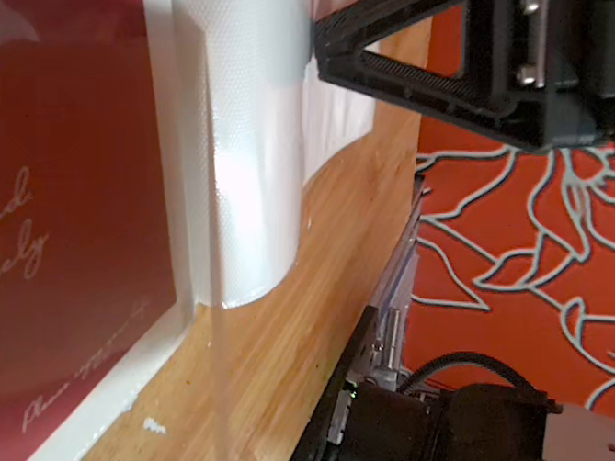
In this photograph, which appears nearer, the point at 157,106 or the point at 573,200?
the point at 157,106

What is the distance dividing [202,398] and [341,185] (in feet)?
0.56

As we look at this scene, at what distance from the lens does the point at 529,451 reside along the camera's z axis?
43.0 cm

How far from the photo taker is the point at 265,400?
32.0cm

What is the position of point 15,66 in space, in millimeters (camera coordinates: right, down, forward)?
(-53, -28, 104)

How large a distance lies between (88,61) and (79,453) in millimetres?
91

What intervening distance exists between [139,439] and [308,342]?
18.3cm

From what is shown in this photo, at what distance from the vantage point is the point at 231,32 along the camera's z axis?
0.528 feet

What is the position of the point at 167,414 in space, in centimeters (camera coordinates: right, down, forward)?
(-5.0, 6.0, 21.7)

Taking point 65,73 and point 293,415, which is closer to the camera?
point 65,73

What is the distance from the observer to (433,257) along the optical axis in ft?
2.49

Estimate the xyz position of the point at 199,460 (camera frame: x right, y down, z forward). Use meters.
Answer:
(-0.046, 0.088, 0.254)

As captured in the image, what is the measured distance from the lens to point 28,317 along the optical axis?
12.4 cm

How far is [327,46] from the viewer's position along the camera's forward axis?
0.23 meters

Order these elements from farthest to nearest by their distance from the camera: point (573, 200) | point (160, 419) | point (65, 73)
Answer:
point (573, 200) > point (160, 419) > point (65, 73)

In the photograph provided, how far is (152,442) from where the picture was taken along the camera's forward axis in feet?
0.69

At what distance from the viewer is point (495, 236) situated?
0.72m

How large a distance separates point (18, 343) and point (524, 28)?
19.0 cm

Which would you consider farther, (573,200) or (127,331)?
(573,200)

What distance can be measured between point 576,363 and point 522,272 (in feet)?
0.39

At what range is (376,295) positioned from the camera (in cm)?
55.0

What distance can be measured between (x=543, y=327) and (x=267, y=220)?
0.61 meters

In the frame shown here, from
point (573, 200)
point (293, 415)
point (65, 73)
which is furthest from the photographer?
point (573, 200)
